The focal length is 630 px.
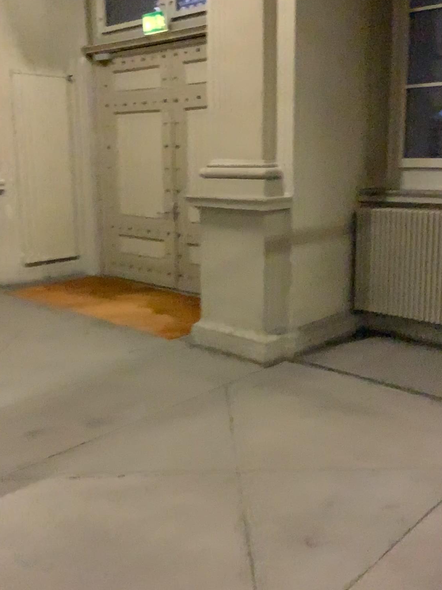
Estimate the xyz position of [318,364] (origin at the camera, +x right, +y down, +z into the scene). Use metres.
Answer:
(0.76, 0.55, 5.00)

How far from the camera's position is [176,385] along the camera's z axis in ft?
15.0

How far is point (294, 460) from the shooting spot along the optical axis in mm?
3503

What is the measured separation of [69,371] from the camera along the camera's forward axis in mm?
4805

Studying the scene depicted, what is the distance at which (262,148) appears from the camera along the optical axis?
16.0ft

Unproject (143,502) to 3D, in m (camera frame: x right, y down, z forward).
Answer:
(-0.37, 0.99, 3.10)

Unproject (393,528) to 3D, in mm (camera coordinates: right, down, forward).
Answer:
(764, 1035, 2885)

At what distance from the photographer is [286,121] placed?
4773 millimetres

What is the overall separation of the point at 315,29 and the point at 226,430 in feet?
10.3

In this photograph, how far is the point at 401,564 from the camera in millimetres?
2647

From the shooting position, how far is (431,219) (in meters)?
4.96

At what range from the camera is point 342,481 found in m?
3.28

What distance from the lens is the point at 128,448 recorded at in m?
3.64

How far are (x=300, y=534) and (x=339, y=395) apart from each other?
1.66 m

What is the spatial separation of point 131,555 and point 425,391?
2466 millimetres
